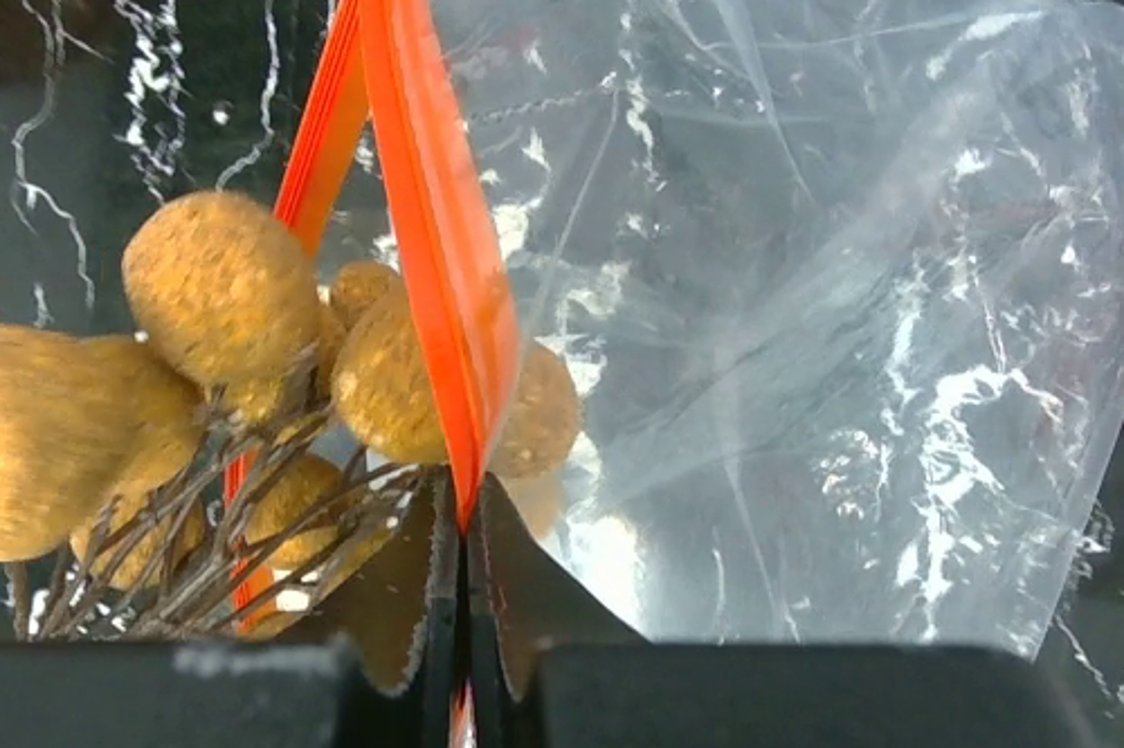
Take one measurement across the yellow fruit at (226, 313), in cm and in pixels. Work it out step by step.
Actual size ~ 2.8 cm
Endpoints: (197, 195), (243, 378)
Apparent size = sqrt((243 - 197)**2 + (378 - 195)**2) = 189 px
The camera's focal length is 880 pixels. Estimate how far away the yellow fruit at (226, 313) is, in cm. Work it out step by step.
Depth = focal length * actual size / apparent size = 880 * 2.8 / 189 = 13.0 cm
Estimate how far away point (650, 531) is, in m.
0.336
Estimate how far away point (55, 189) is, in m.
0.357
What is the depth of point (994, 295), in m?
0.307
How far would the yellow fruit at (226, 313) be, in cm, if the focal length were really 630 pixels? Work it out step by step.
Depth = focal length * actual size / apparent size = 630 * 2.8 / 189 = 9.3 cm
